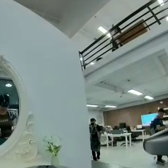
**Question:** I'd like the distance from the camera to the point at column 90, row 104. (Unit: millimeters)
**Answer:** About 5195 mm

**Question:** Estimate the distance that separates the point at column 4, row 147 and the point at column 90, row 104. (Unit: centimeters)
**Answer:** About 486.5 cm

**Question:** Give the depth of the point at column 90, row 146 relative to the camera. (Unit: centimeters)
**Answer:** About 94.3 cm

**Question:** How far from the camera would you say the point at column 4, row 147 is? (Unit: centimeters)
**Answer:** About 42.3 cm

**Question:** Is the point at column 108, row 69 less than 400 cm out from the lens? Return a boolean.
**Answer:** True

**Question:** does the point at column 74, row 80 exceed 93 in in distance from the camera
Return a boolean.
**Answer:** False

